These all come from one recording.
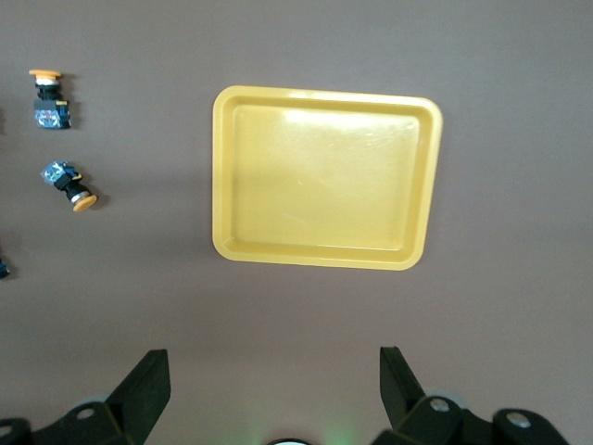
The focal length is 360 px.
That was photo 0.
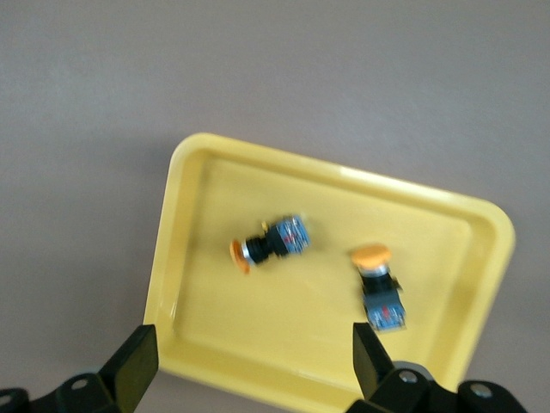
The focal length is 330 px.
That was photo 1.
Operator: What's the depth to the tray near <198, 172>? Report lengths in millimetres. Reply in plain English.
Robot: The tray near <198, 172> sits about 349 mm away.
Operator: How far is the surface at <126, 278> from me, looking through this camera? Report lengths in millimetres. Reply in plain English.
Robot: I'd estimate 386 mm.
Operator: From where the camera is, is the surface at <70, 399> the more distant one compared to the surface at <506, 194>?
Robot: No.
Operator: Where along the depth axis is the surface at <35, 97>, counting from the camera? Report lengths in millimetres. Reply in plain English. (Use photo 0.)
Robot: About 543 mm.
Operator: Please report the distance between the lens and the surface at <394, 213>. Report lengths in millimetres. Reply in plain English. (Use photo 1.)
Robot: 335 mm, roughly.
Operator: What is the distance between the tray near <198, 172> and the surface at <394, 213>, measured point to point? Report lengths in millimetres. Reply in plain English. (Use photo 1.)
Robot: approx 207 mm
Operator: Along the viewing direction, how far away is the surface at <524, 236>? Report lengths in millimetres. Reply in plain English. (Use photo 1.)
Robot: Maybe 322 mm.
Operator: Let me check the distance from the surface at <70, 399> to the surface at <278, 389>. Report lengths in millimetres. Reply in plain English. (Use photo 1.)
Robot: roughly 305 mm
